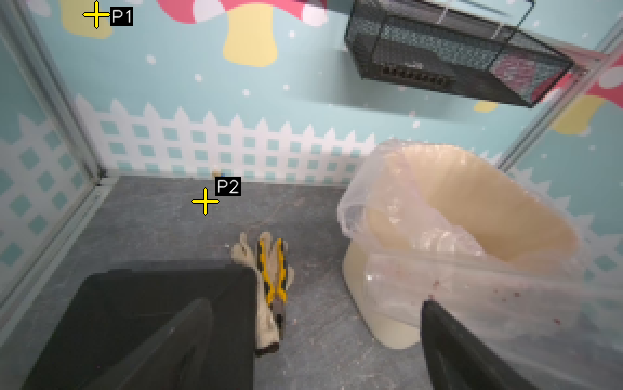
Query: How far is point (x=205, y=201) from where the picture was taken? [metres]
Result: 0.511
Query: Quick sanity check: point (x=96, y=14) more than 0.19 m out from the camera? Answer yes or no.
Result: yes
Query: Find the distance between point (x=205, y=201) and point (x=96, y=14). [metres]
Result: 0.353
